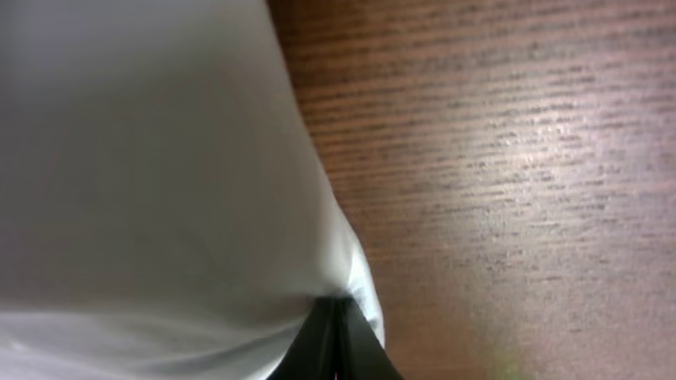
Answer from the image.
Question: Does the white cloth near (137, 158) lie left or right of the jaws?
Answer: left

Question: Teleop check: in the wrist view, should I jog up or down to line up with the white cloth near (137, 158), and how far?
Answer: 0.047 metres up

